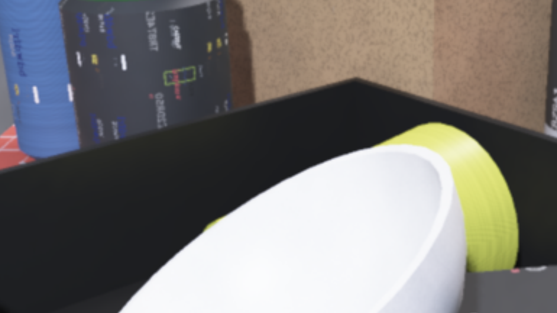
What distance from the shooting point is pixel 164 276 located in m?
0.32

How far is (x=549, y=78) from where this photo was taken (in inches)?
20.88

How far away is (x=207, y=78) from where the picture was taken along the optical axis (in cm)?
50.8

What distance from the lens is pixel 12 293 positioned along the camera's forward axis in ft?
1.41

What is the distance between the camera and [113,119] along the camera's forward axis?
50.3 cm
